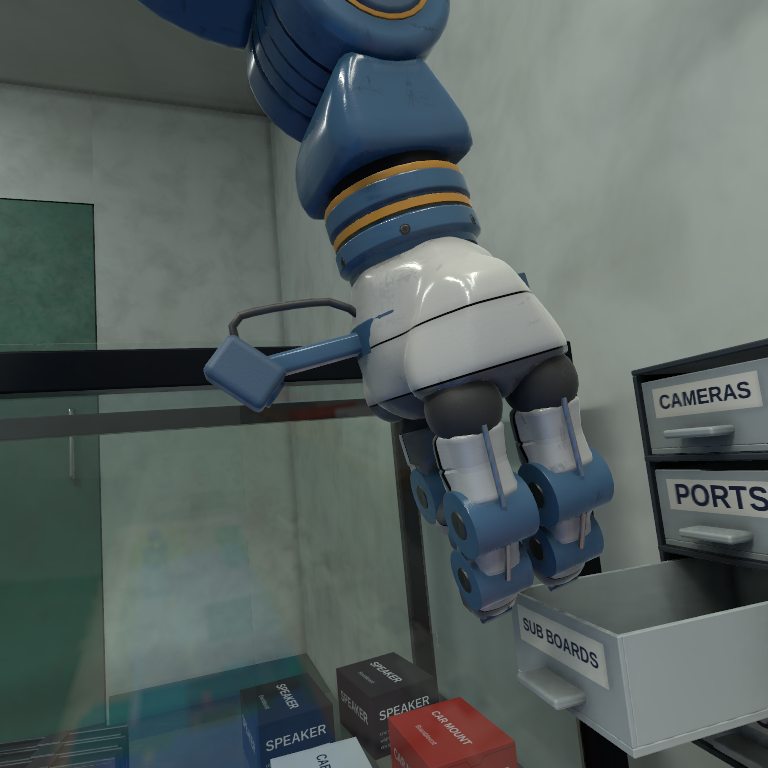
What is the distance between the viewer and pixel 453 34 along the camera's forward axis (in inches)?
33.83

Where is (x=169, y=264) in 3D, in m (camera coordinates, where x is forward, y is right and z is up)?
(2.312, -0.927, 0.516)

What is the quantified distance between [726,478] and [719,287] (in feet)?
0.912

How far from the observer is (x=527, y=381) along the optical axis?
0.175 meters

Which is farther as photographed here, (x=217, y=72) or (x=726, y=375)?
(x=217, y=72)

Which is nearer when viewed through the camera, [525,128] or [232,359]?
[232,359]

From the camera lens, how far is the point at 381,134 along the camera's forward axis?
7.35 inches

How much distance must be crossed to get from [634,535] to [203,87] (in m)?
2.521

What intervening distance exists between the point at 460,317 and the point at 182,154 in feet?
8.613

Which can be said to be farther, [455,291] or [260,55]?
[260,55]

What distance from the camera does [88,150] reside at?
2.270 m

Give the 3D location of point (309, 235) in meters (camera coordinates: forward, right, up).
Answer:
(1.879, -0.262, 0.522)

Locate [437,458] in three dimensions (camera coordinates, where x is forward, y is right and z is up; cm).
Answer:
(17.5, 1.8, -2.4)

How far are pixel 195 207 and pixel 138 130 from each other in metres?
0.407

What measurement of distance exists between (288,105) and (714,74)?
0.413 metres

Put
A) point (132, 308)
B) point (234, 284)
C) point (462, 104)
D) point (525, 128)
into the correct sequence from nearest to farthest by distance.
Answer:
1. point (525, 128)
2. point (462, 104)
3. point (132, 308)
4. point (234, 284)

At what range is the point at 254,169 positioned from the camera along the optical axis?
98.67 inches

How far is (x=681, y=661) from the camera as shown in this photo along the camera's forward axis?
0.184m

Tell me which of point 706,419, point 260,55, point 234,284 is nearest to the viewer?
point 260,55

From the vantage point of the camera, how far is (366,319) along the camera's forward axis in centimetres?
19.8

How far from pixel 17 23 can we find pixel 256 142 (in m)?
0.950

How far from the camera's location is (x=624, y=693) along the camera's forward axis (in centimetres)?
17.7

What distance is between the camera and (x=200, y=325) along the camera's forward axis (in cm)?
231.7
